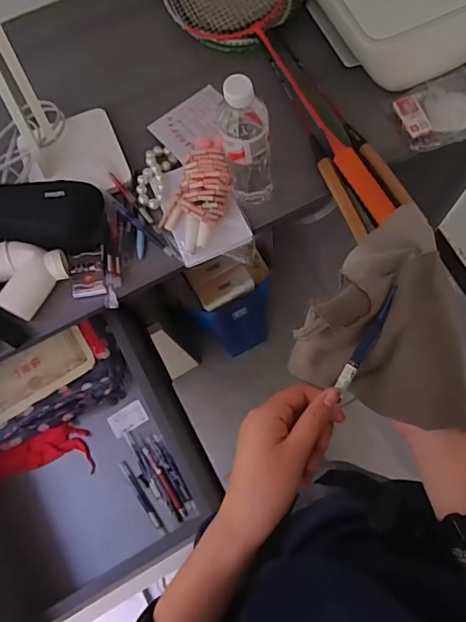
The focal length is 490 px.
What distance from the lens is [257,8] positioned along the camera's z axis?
79.7cm

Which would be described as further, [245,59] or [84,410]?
[84,410]

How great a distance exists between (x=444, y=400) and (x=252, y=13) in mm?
723

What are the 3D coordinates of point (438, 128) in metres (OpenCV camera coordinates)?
(0.327, -0.290, 0.739)

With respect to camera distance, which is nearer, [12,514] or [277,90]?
[277,90]

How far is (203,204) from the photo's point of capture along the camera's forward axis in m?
0.700

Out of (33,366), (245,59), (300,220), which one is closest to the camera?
(245,59)

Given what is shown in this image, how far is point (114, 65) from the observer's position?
80.8cm

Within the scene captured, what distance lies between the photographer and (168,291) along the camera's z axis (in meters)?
1.231

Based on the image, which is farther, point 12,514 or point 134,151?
point 12,514

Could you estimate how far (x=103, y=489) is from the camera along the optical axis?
873mm

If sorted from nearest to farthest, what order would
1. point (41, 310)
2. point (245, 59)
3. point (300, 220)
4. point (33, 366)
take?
point (41, 310), point (245, 59), point (33, 366), point (300, 220)

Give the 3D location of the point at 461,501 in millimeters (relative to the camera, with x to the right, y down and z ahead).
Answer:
(168, 140, 347)

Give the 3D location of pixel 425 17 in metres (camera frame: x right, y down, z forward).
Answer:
(0.263, -0.399, 0.633)

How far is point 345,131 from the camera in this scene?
712 mm

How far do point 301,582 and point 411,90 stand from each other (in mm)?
727

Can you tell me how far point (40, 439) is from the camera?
888mm

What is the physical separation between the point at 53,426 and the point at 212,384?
0.646 m

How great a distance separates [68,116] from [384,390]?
0.654 m

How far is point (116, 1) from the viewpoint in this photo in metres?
0.830

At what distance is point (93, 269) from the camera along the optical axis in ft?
2.373

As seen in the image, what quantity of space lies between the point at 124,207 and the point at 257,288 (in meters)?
0.521

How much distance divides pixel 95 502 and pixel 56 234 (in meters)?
0.447
